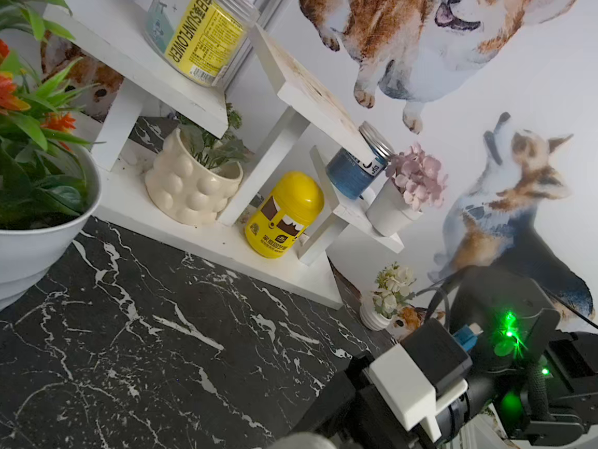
narrower than 4 inches, the yellow container at (x=290, y=209)? (yes/no) yes
What's the end-to-end length of the yellow container at (x=290, y=209)? In inches, please. It measures roughly 5.0 inches.
Give the depth of the yellow container at (x=290, y=209) relative to the camera. In inches, please. It's 19.1 inches away.
distance camera the white flower pot at (x=190, y=190)
In inches, please. 16.4 inches.
